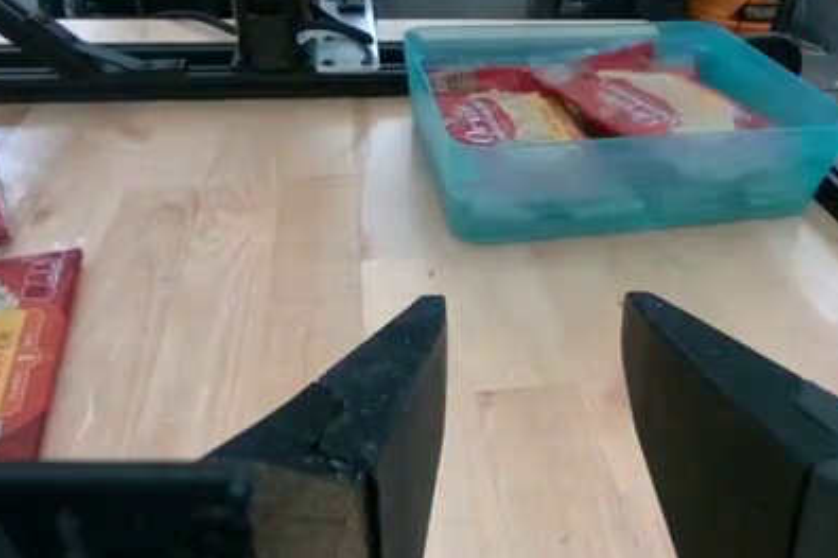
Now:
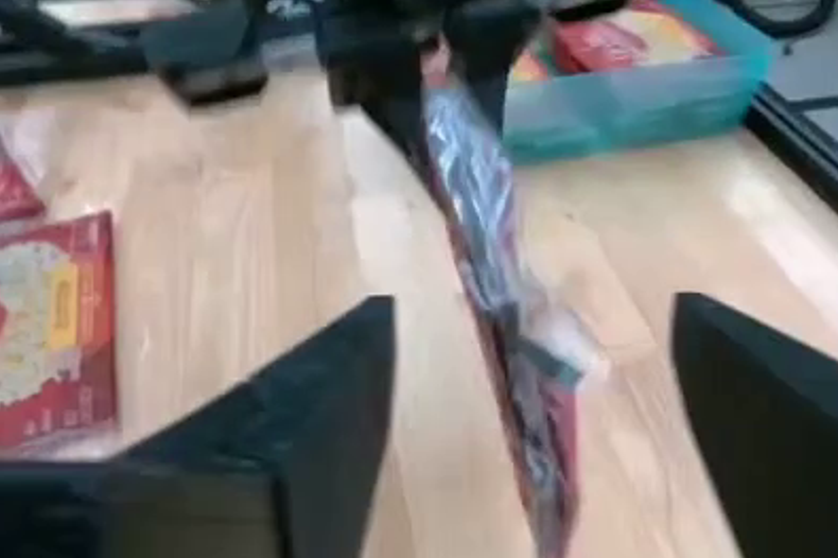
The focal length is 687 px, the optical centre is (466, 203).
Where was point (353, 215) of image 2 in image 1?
[362, 279]
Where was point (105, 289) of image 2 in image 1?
[51, 345]
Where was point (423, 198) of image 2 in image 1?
[444, 264]
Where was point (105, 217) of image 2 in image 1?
[73, 256]
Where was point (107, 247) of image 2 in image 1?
[67, 292]
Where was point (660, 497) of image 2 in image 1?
out of view
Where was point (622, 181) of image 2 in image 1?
[684, 266]
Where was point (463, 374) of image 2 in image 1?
[477, 503]
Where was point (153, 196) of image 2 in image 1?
[136, 235]
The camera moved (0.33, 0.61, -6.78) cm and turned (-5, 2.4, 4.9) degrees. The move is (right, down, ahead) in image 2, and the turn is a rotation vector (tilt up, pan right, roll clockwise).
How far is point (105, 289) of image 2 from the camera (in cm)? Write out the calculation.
Same point in image 1: (51, 345)
Lens distortion: small
With the camera's turn undone = (51, 345) rotated by (5, -2.4, -4.9) degrees = (29, 323)
Parallax in x = 29 - 105 = -76 px
Pixels from centre = 29 - 466 = -437 px
Depth = (focal length * move right - pixels from centre * move ahead) / parallax = (687 * 0.33 - (-437) * (-6.78)) / (-76) = (226.71 - 2962.86) / (-76) = -2736.15 / (-76) = 36.0 cm
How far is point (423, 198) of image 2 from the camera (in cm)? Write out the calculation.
Same point in image 1: (444, 264)
Lens distortion: small
With the camera's turn undone = (444, 264) rotated by (5, -2.4, -4.9) degrees = (418, 207)
Parallax in y = 207 - 198 = 9 px, too small to triangulate
Estimated depth ~ 44.1 cm
